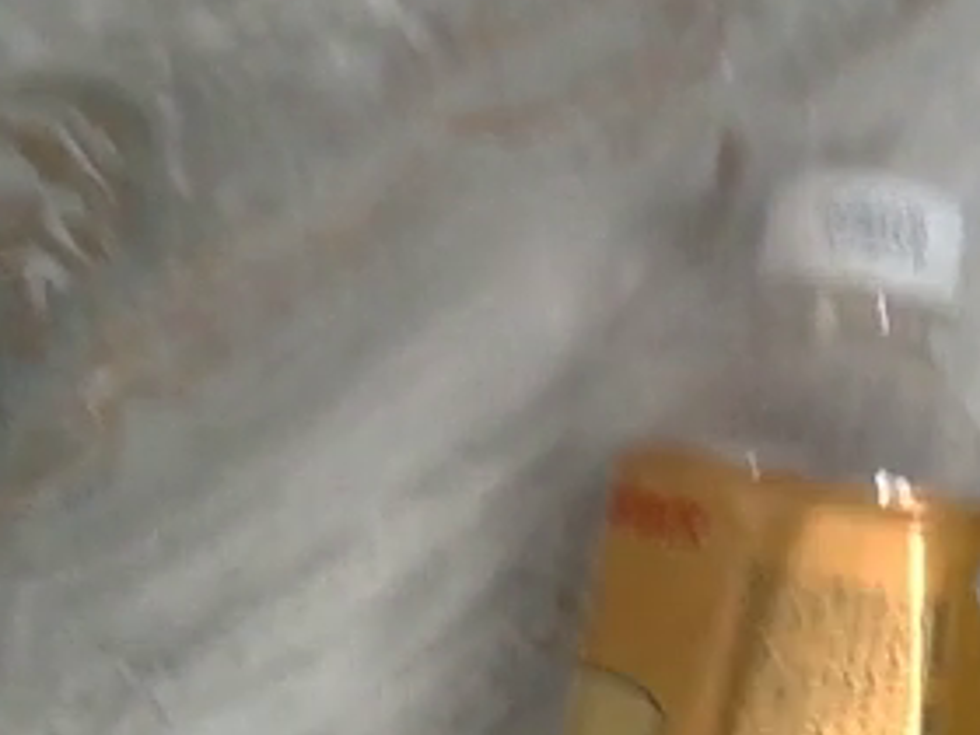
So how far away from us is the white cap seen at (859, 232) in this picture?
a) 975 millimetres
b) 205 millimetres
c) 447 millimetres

b

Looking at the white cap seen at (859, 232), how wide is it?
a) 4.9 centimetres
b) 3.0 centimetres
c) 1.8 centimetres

c

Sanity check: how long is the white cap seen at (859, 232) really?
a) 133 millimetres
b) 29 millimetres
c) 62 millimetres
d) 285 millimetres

b

